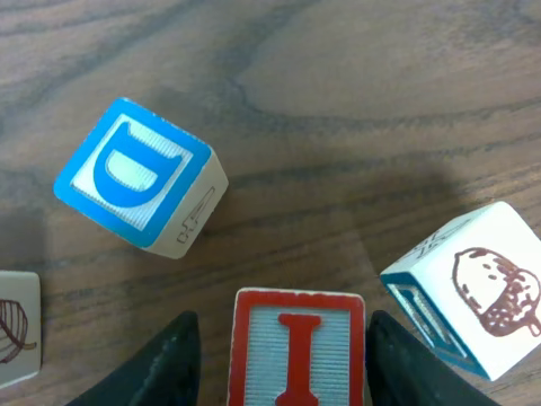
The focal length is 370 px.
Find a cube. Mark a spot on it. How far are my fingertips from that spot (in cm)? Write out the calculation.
Where the fingertips would meet: pixel (275, 333), depth ≈ 9.5 cm
Cube: pixel (298, 327), depth ≈ 8.0 cm
Ahead = object depth − fingertip depth = 8.0 − 9.5 = -1.5 cm
Right of the fingertips ≈ 0.5 cm
Down from the fingertips ≈ -0.6 cm
Total distance = √(ahead² + right² + down²) = √((-1.5)² + 0.5² + (-0.6)²) = 1.7 cm
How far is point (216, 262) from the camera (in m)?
0.11
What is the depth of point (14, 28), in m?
0.13
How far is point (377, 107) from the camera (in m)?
0.13
